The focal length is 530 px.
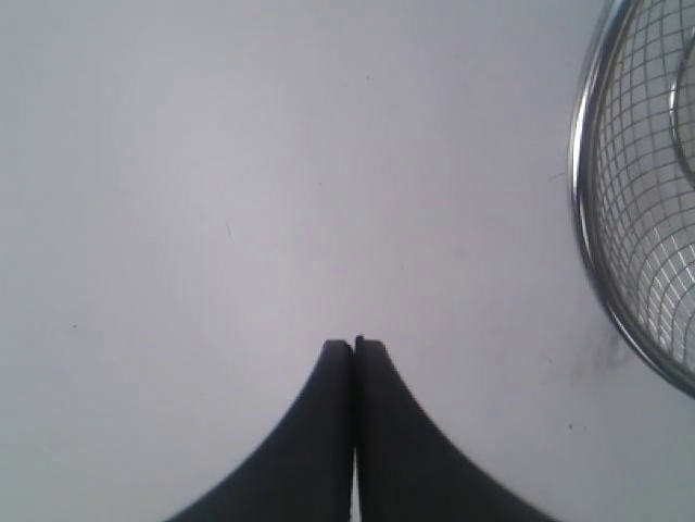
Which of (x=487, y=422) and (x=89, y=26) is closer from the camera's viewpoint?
(x=89, y=26)

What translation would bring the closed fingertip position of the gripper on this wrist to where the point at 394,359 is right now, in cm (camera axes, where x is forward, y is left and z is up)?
(11.9, -2.0, -2.3)

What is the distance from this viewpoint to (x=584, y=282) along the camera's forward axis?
220mm

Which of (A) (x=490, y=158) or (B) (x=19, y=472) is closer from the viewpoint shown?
(A) (x=490, y=158)

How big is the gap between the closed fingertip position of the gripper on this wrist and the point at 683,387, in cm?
10.7

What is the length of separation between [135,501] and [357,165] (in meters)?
0.211

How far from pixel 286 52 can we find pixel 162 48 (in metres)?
0.046

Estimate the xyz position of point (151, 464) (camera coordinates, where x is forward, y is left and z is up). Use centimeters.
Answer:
(26.9, 9.7, -11.3)

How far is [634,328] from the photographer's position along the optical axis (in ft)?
0.512

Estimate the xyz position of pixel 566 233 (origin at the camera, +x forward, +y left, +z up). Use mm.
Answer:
(213, -87, 1)

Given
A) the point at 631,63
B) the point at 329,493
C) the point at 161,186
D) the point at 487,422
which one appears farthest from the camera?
the point at 487,422

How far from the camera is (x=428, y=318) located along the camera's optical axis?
0.755ft

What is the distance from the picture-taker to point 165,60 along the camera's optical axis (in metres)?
0.199

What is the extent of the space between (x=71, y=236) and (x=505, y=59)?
18.7cm

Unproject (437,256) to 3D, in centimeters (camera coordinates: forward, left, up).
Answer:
(22.0, -3.8, -0.8)

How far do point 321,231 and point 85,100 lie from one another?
103 mm

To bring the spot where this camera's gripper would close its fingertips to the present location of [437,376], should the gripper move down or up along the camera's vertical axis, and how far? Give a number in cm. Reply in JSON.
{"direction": "down", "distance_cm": 3.1}

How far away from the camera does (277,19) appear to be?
0.192 metres

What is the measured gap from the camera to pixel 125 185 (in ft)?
0.713

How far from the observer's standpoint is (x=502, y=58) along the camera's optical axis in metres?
0.192

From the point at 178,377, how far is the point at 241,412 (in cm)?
3.4

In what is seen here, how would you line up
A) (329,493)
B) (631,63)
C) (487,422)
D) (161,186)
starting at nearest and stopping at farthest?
1. (329,493)
2. (631,63)
3. (161,186)
4. (487,422)

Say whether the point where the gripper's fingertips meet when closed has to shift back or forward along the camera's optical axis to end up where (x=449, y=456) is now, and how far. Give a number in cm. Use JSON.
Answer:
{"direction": "back", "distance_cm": 4.6}

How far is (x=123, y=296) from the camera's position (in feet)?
0.773

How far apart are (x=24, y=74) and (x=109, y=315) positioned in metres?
0.104

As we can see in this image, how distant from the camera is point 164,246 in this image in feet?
0.741

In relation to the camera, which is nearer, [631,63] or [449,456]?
[449,456]
